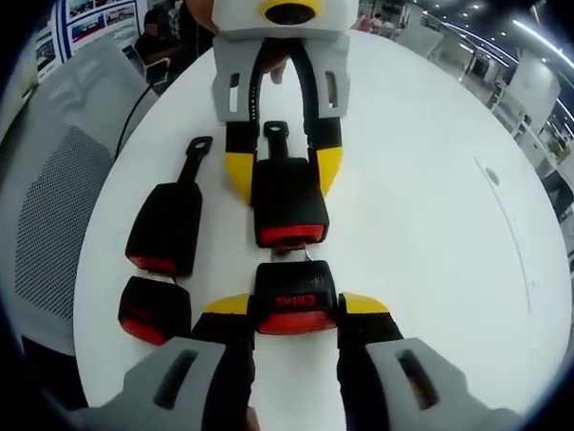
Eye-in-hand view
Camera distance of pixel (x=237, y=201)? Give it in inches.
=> Pixel (x=237, y=201) sits about 6.9 inches away.
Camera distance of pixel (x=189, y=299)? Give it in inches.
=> Pixel (x=189, y=299) sits about 4.7 inches away.
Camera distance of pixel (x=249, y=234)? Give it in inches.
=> Pixel (x=249, y=234) sits about 6.3 inches away.
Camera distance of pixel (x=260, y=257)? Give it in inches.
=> Pixel (x=260, y=257) sits about 5.9 inches away.
